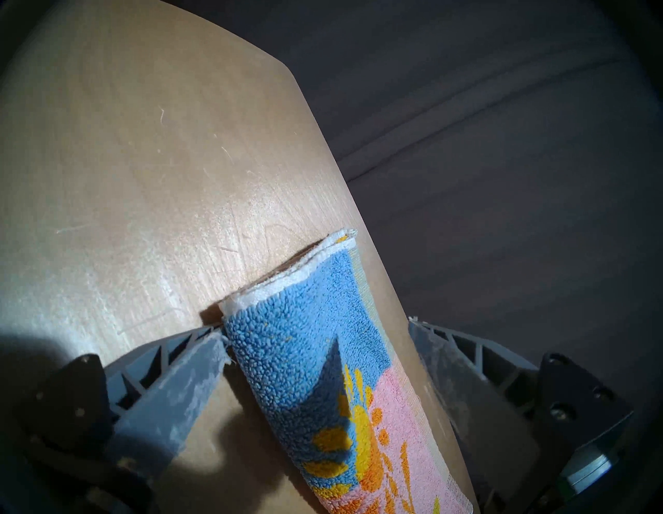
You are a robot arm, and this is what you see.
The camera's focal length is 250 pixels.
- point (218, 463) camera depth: 9 cm.
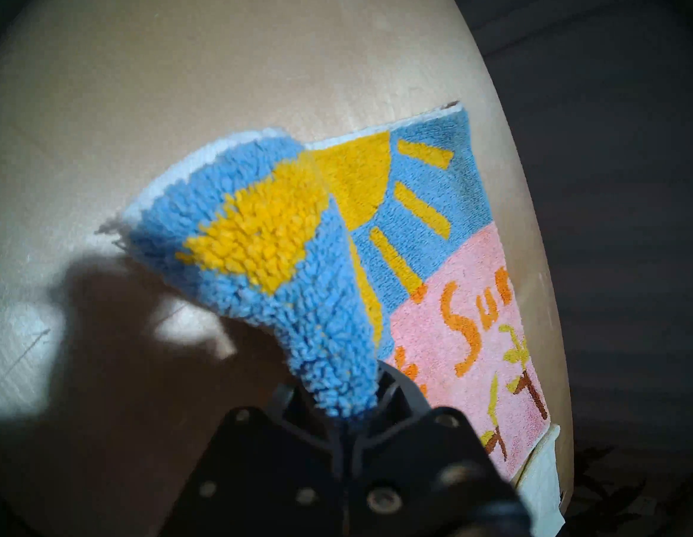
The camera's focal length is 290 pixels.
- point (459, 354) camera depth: 22 cm.
